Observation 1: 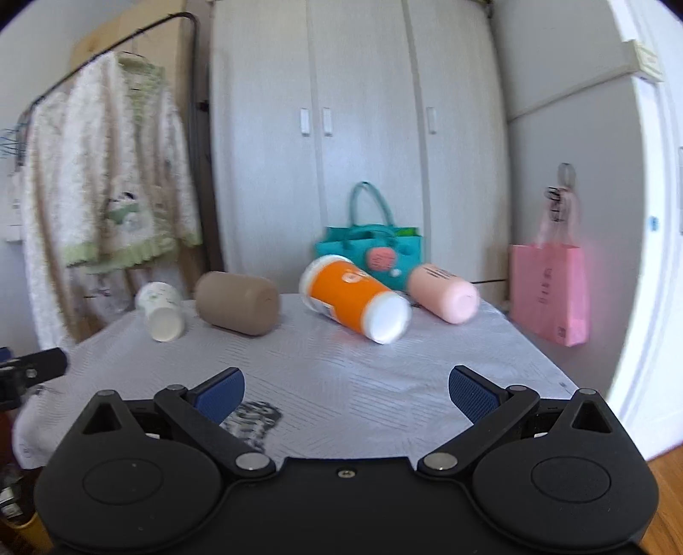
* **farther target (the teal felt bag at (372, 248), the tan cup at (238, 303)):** teal felt bag
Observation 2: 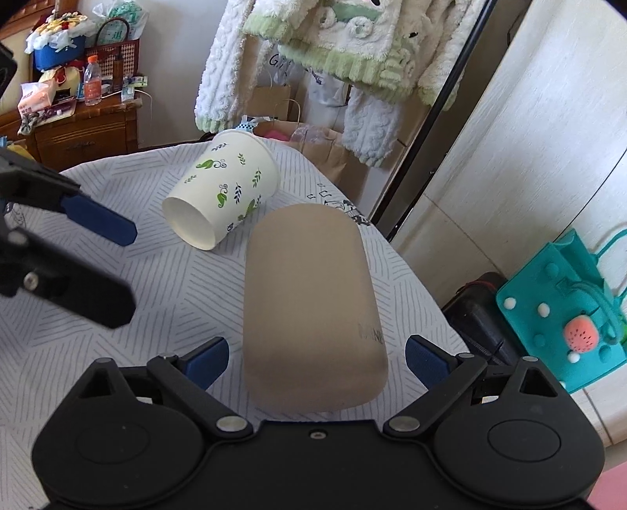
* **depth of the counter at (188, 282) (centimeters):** 19.4
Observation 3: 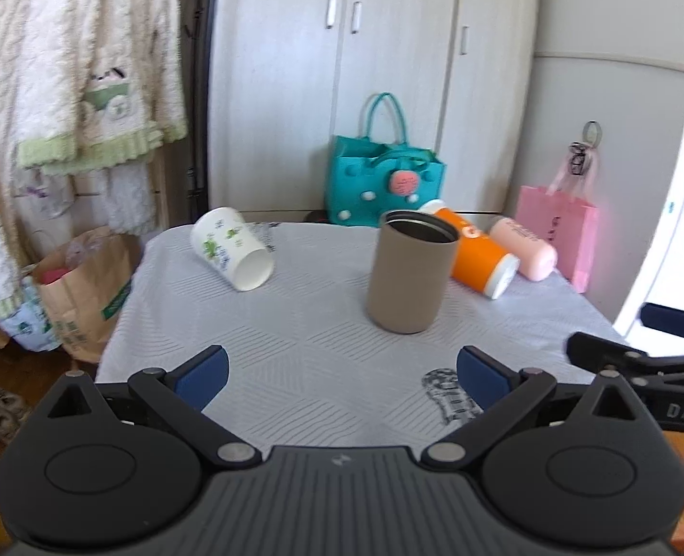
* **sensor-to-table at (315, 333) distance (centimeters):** 33.0
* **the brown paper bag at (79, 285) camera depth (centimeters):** 75.0
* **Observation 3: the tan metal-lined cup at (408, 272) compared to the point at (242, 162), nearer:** tan metal-lined cup at (408, 272)
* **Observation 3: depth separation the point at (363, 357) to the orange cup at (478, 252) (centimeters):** 9.4
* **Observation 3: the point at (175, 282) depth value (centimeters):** 36.6
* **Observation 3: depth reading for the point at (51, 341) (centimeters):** 82.5
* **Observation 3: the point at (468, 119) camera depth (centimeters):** 104.1
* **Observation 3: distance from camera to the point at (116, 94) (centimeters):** 50.2
